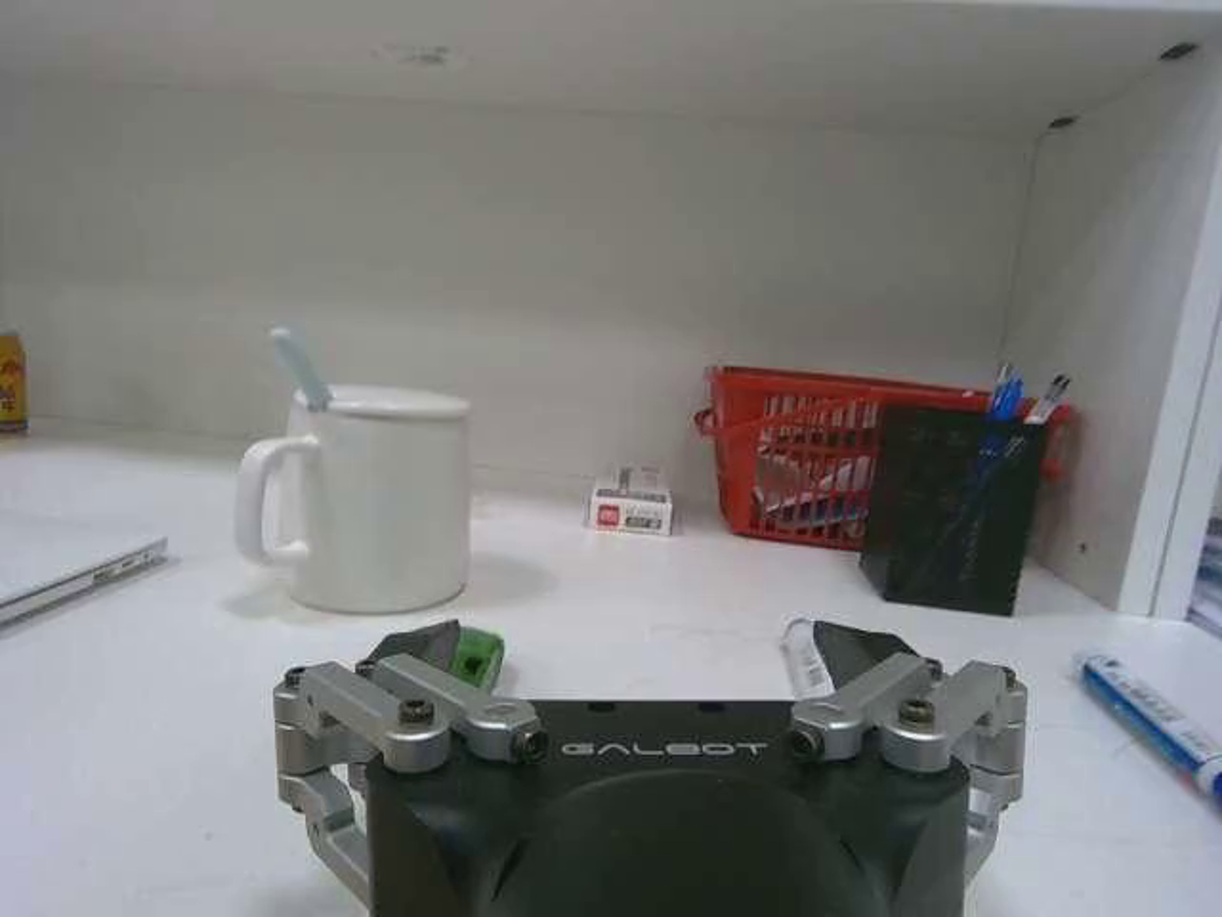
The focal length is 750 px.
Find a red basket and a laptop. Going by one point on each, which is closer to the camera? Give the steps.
Red basket: pixel (795, 434), depth: about 50.2 cm
Laptop: pixel (52, 558), depth: about 33.9 cm
Comparison: 33.9 < 50.2
Closer to the camera: laptop
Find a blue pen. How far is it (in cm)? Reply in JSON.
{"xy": [1131, 698], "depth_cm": 29.2}
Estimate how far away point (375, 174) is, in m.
0.681
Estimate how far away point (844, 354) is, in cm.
65.9
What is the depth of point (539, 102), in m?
0.638
